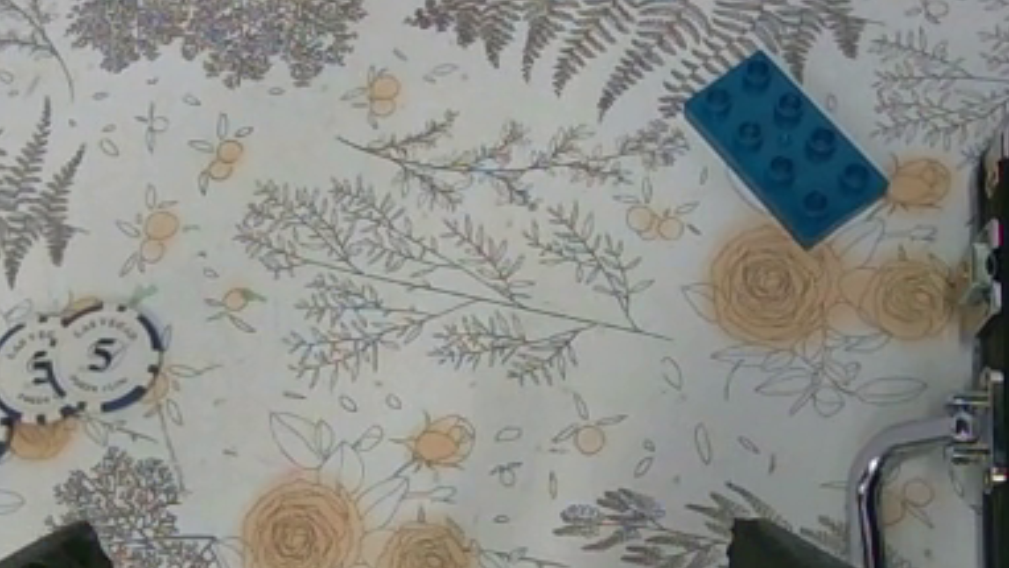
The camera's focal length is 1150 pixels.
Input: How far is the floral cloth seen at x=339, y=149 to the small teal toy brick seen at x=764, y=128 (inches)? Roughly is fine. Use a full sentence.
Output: The actual distance between the floral cloth seen at x=339, y=149 and the small teal toy brick seen at x=764, y=128 is close to 6 inches.
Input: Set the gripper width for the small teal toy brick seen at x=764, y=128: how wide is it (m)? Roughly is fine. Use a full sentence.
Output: The width of the small teal toy brick seen at x=764, y=128 is 0.03 meters.
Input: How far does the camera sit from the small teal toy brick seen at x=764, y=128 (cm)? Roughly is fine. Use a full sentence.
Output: The camera is separated from the small teal toy brick seen at x=764, y=128 by 37 centimeters.
